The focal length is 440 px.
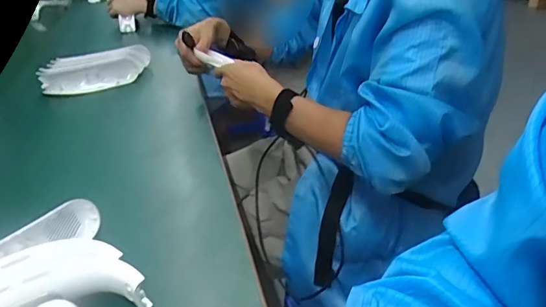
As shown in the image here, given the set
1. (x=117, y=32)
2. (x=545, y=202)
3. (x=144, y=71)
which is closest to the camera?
(x=545, y=202)

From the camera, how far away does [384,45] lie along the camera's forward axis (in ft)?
1.880

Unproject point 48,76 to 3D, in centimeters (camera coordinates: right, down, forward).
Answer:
(-46.1, -15.9, 89.6)

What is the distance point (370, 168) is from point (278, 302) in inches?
16.83

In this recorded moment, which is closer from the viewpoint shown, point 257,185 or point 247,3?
point 257,185

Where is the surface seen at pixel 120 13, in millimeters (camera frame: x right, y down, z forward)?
(-449, -414, 1288)

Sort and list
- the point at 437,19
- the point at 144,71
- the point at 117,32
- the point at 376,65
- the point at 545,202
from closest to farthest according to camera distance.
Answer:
the point at 545,202 < the point at 437,19 < the point at 376,65 < the point at 144,71 < the point at 117,32

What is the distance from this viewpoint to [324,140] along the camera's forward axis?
630 millimetres

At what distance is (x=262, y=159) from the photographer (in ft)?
2.809

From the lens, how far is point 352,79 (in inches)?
24.75

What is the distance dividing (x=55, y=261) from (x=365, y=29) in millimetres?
442

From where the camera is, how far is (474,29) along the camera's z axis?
1.750 ft

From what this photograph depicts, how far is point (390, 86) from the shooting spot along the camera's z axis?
1.815 feet

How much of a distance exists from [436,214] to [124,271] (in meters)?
0.571

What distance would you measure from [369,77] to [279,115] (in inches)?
5.84

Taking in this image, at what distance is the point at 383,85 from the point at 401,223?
0.956 feet

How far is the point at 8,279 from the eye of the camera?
0.386 meters

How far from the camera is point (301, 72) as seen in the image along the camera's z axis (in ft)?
3.464

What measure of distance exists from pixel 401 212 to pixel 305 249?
18.0cm

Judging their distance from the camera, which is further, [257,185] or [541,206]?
[257,185]

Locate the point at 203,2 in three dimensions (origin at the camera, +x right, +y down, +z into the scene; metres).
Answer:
(-0.201, -0.437, 1.261)

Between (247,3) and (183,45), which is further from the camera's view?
(247,3)

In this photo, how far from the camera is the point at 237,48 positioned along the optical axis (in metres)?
0.890
